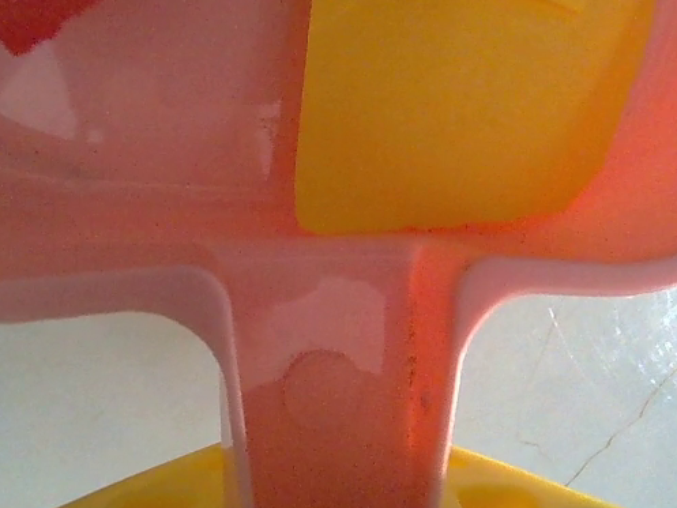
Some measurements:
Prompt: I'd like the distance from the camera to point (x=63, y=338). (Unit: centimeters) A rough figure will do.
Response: Its depth is about 10 cm.

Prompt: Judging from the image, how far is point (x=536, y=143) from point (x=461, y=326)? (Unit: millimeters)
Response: It's about 43 mm.

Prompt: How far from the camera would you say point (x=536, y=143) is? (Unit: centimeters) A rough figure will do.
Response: Close to 9 cm.

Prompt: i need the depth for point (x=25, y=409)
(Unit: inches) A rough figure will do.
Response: Estimated at 4 in.

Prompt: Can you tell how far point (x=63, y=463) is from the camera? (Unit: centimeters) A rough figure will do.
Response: Approximately 11 cm.

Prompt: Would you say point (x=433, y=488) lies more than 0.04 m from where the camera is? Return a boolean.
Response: True

